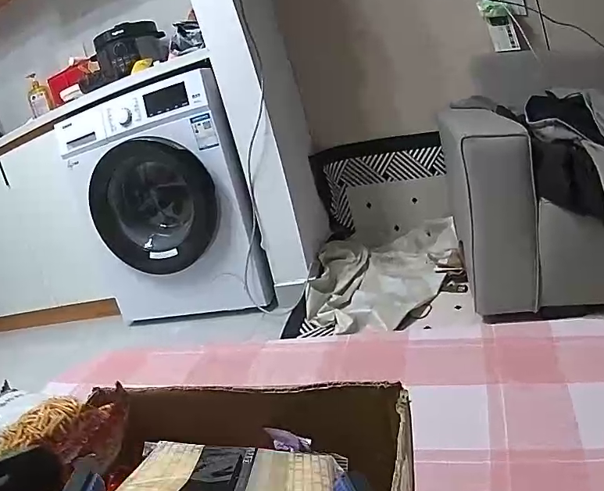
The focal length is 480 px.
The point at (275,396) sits 280mm from the camera.
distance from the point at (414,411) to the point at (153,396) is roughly 234mm
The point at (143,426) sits 317mm from the camera.
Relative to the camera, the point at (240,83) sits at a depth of 1667mm.
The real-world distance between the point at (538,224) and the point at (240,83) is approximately 1092mm.
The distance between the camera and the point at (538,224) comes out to 1319mm.
